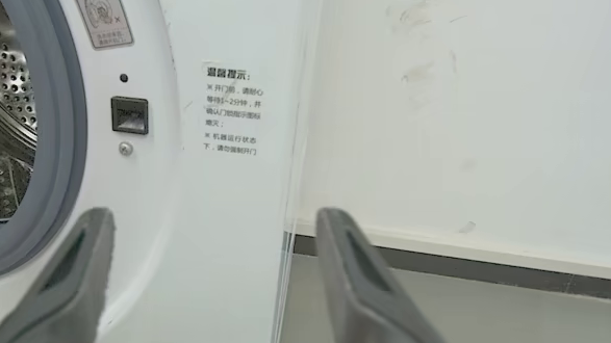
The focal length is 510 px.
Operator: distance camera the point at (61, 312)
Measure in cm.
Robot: 7.7 centimeters
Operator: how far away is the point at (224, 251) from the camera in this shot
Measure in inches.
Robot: 12.1 inches
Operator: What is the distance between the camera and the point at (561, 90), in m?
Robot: 0.850 meters
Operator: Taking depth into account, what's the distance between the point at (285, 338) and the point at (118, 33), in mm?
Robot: 627 millimeters
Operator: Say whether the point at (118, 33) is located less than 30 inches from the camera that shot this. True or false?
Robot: true
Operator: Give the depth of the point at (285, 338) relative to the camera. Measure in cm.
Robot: 79.8 centimeters
